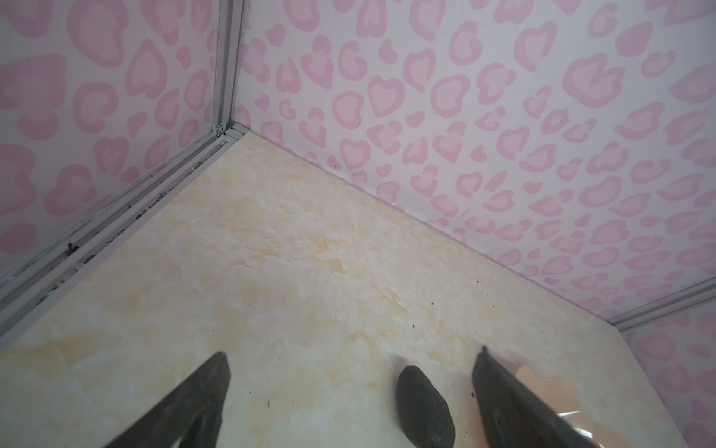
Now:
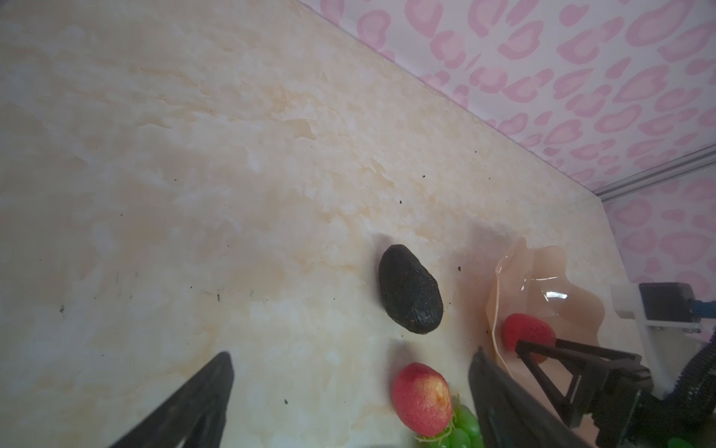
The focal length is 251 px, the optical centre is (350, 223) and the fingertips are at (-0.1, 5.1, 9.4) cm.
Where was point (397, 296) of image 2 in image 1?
[412, 415]
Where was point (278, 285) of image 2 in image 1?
[313, 396]
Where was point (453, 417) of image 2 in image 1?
out of view
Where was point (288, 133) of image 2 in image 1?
[326, 269]
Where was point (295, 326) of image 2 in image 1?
[325, 438]
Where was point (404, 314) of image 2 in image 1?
[420, 434]
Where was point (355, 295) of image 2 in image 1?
[376, 413]
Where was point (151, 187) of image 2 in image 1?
[233, 310]
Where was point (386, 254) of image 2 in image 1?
[402, 374]
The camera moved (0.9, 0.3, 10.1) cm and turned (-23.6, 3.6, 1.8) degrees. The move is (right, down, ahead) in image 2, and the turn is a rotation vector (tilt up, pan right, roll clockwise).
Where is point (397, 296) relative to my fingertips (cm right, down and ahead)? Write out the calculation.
Match in image 1: (412, 415)
Lens distortion: small, but non-square pixels can throw off triangulation
Depth by eye ≈ 25.3 cm
Right of the camera ≈ 4.7 cm
Down from the camera ≈ 6.9 cm
From the fingertips = (right, down, depth) - fingertips = (4.7, 6.9, 25.3) - (-0.1, 5.1, 9.4) = (4.8, 1.8, 15.9) cm
Between the fingers? no
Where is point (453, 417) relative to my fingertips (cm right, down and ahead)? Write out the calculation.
Match in image 1: out of view, so can't triangulate
Depth by eye ≈ 25.0 cm
Right of the camera ≈ 10.3 cm
Down from the camera ≈ 18.2 cm
From the fingertips = (right, down, depth) - fingertips = (10.3, 18.2, 25.0) - (-0.1, 5.1, 9.4) = (10.4, 13.1, 15.6) cm
Between the fingers? no
